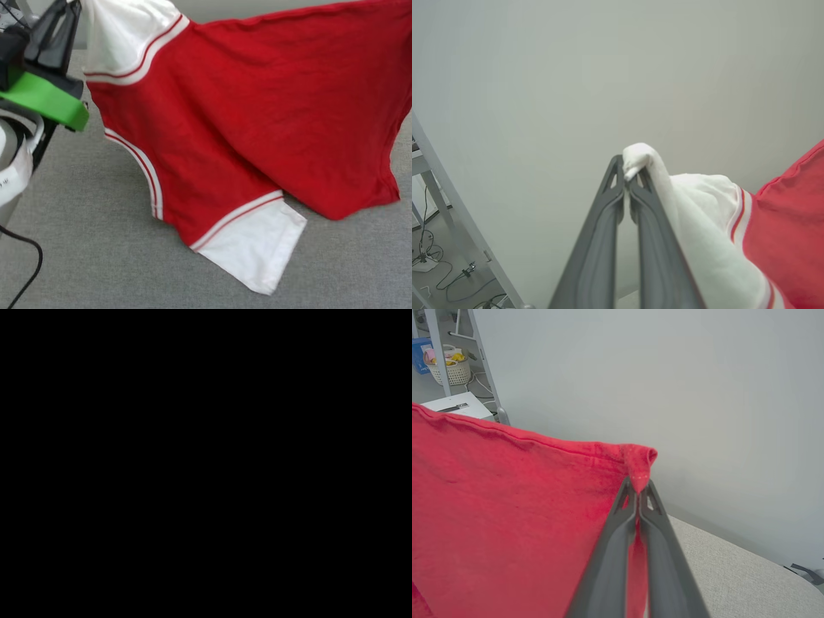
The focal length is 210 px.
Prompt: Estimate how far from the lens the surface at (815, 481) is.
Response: 0.390 meters.

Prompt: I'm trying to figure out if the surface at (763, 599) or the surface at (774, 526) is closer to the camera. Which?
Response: The surface at (763, 599).

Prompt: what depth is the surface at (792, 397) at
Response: 0.334 meters.

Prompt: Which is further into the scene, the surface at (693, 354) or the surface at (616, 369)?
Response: The surface at (616, 369).

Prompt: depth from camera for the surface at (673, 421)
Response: 0.478 meters.

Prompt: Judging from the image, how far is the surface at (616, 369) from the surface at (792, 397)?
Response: 0.347 meters.

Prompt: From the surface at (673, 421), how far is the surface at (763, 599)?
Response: 0.376 meters.

